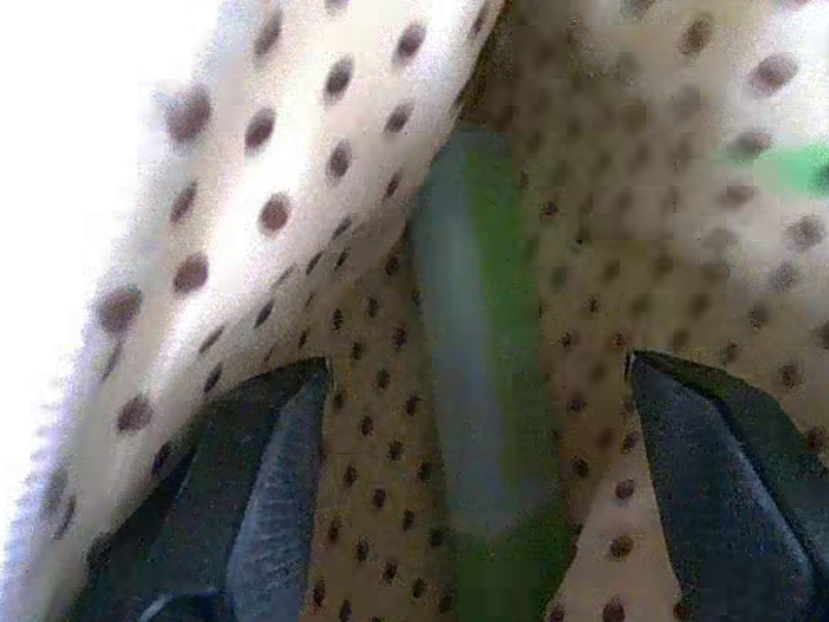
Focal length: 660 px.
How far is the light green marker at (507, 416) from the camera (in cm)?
13.2
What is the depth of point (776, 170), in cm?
8.9
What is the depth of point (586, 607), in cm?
10.3
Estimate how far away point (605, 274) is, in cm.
13.4
